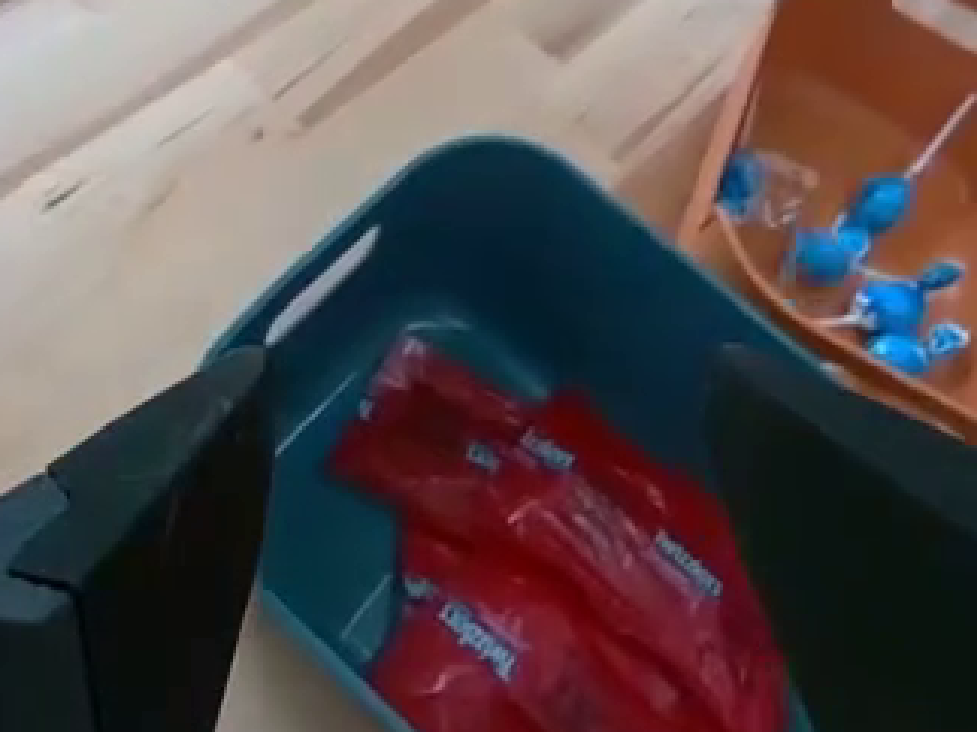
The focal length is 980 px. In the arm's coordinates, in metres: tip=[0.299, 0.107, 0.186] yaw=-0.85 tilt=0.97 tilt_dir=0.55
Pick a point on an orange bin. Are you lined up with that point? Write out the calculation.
Orange bin: pixel (896, 37)
Going straight down, the gripper lands at: (304, 651)
Gap right in the image ≈ 0.239 m
Gap up in the image ≈ 0.255 m
Image right, in the arm's axes = (cos(yaw), sin(yaw)) = (cos(-0.85), sin(-0.85)) = (0.660, -0.751)
Image up, in the arm's axes = (-sin(yaw), cos(yaw)) = (0.751, 0.660)
Move = gap right × image right + gap up × image up = 0.239 × (0.660, -0.751) + 0.255 × (0.751, 0.660) = (0.349, -0.011) m
Target = tip + move = (0.299, 0.107) + (0.349, -0.011) = (0.648, 0.096) m
Distance to move = √(0.349² + (-0.011)²) = 0.349 m
Lined up (within 0.02 m)? 0.349 ≥ 0.02, so no
